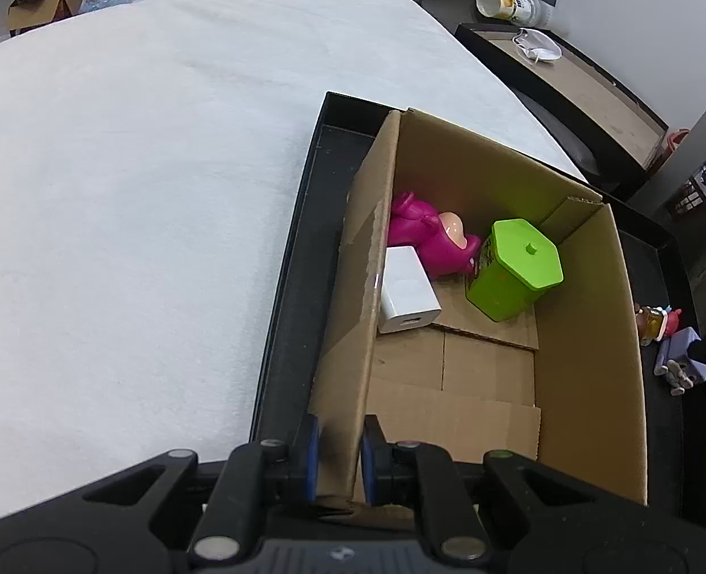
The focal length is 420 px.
From the viewpoint of this photo, the box located at (x=595, y=354) is 219 millimeters away.
Out of the green container located at (x=515, y=269) and the surface at (x=242, y=154), the one further from the camera is the surface at (x=242, y=154).
The white cover located at (x=90, y=201) appears at a camera distance of 254 millimeters.
Between the surface at (x=282, y=362) and the surface at (x=669, y=211), the lens is nearest to the surface at (x=282, y=362).
The camera's distance to the surface at (x=92, y=321) comes out to 216 millimeters.
Measured from the camera, the surface at (x=266, y=278) is 262 millimeters away.
